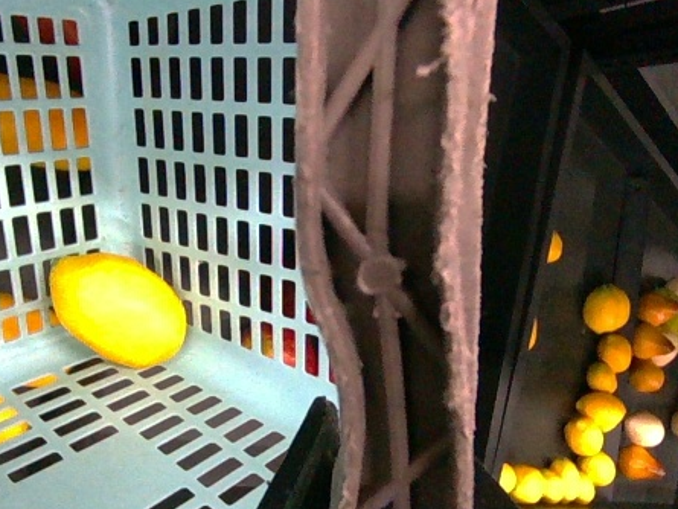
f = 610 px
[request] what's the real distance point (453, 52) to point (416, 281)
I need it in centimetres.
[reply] 2.5 centimeters.
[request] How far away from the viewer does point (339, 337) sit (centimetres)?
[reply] 6.9 centimeters.
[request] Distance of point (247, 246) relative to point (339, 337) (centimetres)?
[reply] 23.6 centimeters.
